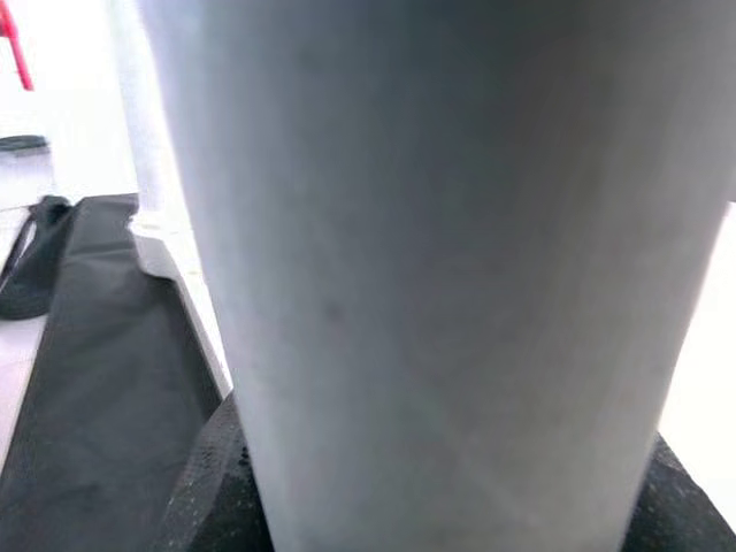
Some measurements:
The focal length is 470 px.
nearer of the spot at pixel [133, 342] and the spot at pixel [681, 116]: The spot at pixel [681, 116]
nearer of the spot at pixel [41, 418] and the spot at pixel [441, 414]: The spot at pixel [441, 414]
the leg at [449, 265] depth estimate: 0.047m
viewer distance to the spot at pixel [642, 361]: 0.053m
the spot at pixel [220, 99] distance from lens: 0.047m
the spot at pixel [554, 527] distance to camera: 0.061m
